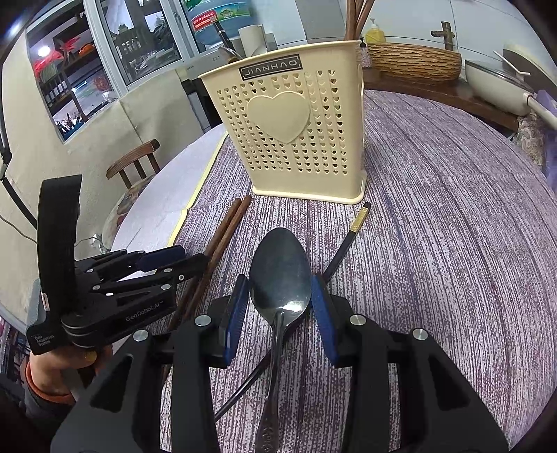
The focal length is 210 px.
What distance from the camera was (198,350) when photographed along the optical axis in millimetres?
60

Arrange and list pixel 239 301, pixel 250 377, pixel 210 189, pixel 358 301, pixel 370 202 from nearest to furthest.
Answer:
1. pixel 239 301
2. pixel 250 377
3. pixel 358 301
4. pixel 370 202
5. pixel 210 189

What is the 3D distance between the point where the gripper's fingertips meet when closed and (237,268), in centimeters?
7.2

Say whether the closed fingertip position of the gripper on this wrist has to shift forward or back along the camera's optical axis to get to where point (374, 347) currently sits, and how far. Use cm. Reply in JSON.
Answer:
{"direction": "back", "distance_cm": 6.9}

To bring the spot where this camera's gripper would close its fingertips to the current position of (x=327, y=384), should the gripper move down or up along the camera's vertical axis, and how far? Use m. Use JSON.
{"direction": "down", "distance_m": 0.066}

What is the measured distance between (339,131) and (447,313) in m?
0.164

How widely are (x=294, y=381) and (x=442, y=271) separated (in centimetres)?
14.0

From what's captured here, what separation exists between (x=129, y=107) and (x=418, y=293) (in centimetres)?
103.8

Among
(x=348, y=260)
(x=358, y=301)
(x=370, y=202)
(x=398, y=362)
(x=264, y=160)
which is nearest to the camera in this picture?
(x=398, y=362)

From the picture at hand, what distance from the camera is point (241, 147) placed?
0.208 m

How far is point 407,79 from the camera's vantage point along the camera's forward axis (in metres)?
0.493

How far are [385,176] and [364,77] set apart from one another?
64.3 centimetres

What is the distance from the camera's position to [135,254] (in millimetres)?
175

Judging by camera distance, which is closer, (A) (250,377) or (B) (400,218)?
(A) (250,377)

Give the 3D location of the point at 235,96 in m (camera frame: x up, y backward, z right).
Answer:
(0.112, -0.159, -0.038)

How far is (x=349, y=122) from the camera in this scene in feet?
0.472

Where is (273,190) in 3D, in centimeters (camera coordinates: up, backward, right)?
(3.9, -24.3, -0.7)

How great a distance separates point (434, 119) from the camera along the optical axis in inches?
11.62

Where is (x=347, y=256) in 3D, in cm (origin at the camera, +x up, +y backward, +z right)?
(-2.6, -17.0, 5.6)

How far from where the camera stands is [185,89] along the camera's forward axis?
2.570 feet

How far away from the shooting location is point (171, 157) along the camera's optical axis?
0.872 meters

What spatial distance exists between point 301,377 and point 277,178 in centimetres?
18.7

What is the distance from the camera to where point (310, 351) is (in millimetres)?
126

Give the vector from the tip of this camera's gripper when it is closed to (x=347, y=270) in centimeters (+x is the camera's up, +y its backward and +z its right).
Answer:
(0.0, -3.2, 5.3)

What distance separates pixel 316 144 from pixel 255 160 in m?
0.072

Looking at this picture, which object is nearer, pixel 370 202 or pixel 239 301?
pixel 239 301

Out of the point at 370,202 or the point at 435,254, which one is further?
the point at 370,202
